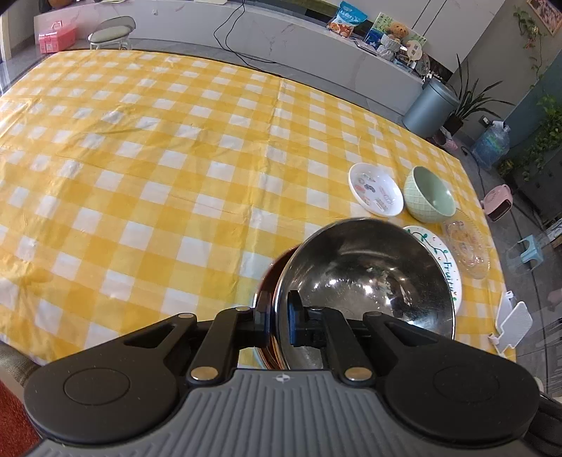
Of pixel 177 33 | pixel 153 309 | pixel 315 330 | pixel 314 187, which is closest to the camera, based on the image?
pixel 315 330

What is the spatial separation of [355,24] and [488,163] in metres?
1.54

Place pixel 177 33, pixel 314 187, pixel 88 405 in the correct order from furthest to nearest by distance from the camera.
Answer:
pixel 177 33 → pixel 314 187 → pixel 88 405

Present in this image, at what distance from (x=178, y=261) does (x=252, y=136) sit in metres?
0.20

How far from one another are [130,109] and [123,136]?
0.06 meters

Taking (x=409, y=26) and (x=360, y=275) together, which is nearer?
(x=360, y=275)

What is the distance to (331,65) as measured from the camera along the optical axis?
4.293ft

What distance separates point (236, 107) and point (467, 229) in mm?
458

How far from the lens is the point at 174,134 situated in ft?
0.97

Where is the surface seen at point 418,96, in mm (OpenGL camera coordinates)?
(881, 899, -1352)

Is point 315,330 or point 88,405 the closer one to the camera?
point 88,405

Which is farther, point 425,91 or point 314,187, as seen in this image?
point 425,91

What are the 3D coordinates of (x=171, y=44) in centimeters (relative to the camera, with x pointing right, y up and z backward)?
(-66.2, 114.0, -115.7)

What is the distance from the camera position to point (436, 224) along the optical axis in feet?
1.21

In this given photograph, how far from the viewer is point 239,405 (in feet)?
0.16

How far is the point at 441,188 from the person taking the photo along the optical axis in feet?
1.19

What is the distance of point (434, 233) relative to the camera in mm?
359

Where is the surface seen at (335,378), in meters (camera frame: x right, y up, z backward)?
(0.013, -0.036, -0.058)

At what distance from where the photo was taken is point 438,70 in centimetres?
135.2

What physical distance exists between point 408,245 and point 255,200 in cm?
17.0

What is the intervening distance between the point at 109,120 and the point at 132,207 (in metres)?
0.16

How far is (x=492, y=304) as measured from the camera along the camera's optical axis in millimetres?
337

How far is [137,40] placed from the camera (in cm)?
111.0
